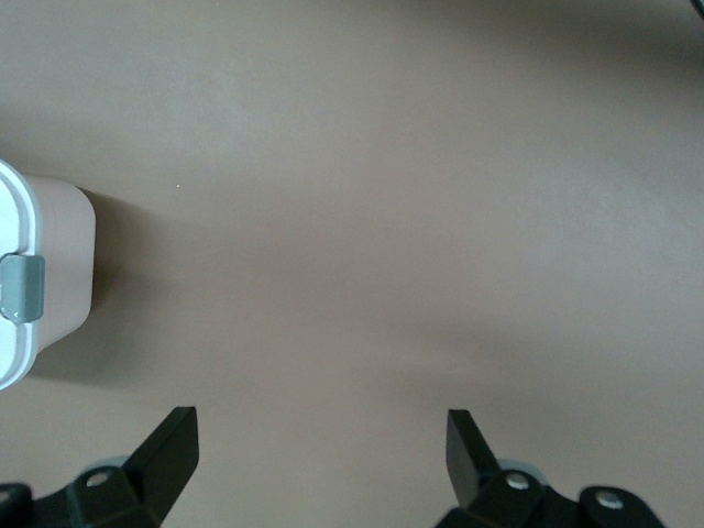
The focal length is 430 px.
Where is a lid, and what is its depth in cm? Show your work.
Position in the image: (20, 215)
Opposite edges: (22, 177), (22, 376)
Apparent size = 376 − 177 = 199 px
True size ≈ 19.5 cm
Distance = focal length × true size / apparent size = 430 × 19.5 / 199 = 42.1 cm
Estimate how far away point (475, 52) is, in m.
0.500
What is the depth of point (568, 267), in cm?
53.6
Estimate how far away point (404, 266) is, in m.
0.540
